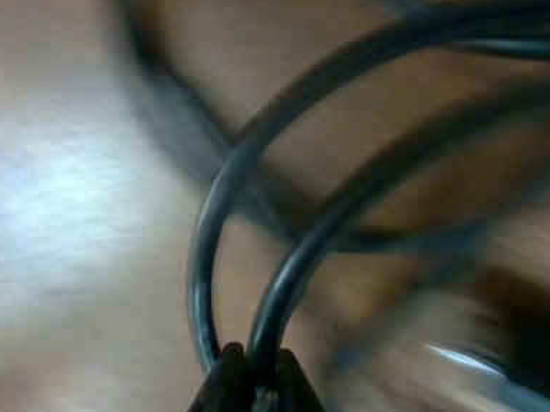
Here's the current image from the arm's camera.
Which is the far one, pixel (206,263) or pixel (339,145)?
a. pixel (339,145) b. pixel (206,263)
b
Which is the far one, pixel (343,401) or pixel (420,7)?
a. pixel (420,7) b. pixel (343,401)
b
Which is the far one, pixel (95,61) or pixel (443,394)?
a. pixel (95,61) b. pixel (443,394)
a
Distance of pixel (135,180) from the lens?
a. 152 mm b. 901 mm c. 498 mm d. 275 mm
a
